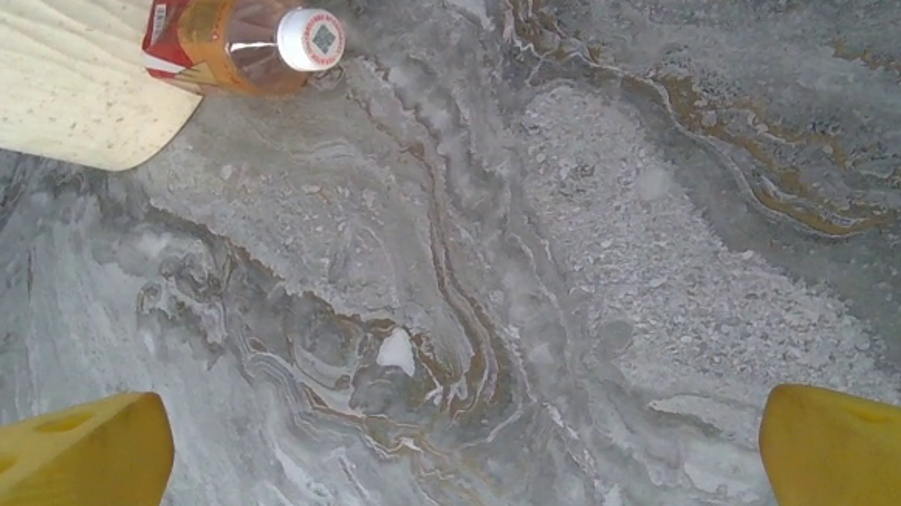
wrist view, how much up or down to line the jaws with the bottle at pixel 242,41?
Up: 11 millimetres
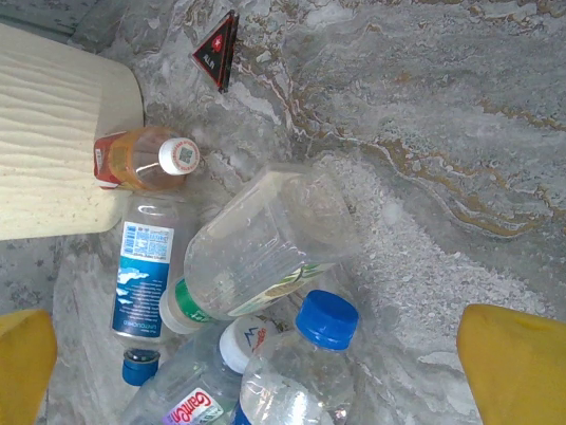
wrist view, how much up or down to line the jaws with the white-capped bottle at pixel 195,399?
Down: 171 millimetres
